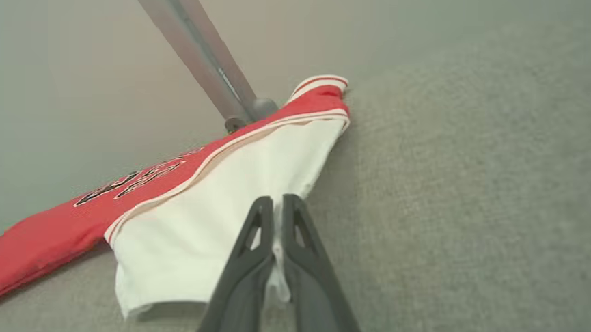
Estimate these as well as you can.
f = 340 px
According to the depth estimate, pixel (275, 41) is 0.496 m from the camera.
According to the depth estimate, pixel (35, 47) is 0.484 m from the camera.
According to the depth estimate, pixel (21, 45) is 0.481 m from the camera.
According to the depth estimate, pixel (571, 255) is 0.109 m from the camera.
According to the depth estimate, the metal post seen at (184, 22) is 0.473 m from the camera.
